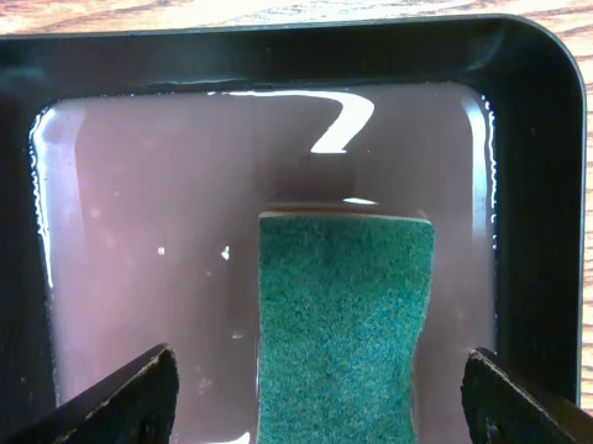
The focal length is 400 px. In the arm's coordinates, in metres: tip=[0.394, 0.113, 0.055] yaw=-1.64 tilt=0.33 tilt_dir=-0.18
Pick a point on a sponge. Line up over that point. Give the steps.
Sponge: pixel (345, 263)
Spot straight below the gripper: (314, 321)
Gap right in the picture: about 0.010 m
Gap up in the picture: about 0.019 m
Picture right, in the arm's axes = (cos(yaw), sin(yaw)) = (cos(-1.64), sin(-1.64)) = (-0.069, -0.998)
Picture up, in the arm's axes = (-sin(yaw), cos(yaw)) = (0.998, -0.069)
Move = gap right * picture right + gap up * picture up = 0.010 * (-0.069, -0.998) + 0.019 * (0.998, -0.069) = (0.018, -0.011) m
New position = tip + move = (0.394, 0.113) + (0.018, -0.011) = (0.412, 0.102) m
Length of the move = sqrt(0.018^2 + (-0.011)^2) = 0.021 m
Lined up to begin with (within 0.02 m)? 0.021 >= 0.02, so no
